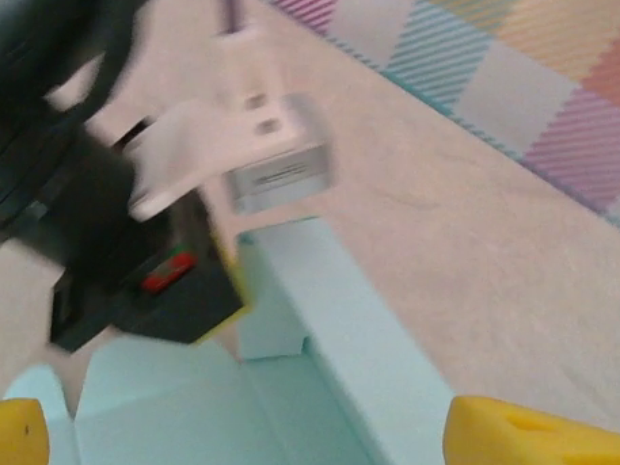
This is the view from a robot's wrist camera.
[INFO] the paper box at 177,441 approach-axis distance ahead of gripper: 0.146 m
[INFO] horizontal and vertical fingertip correction for the paper box at 177,441: left: 0.036 m, down: 0.168 m
